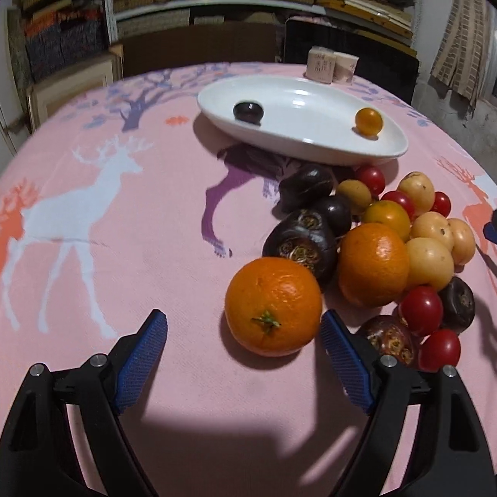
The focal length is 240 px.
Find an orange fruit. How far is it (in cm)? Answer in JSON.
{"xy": [273, 298], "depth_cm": 9.0}
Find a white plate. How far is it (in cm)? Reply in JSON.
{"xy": [309, 118], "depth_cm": 26.4}
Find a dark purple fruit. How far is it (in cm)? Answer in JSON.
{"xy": [385, 332], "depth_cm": 9.8}
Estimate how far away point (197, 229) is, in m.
0.157
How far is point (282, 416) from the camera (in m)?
0.092
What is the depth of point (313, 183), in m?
0.142
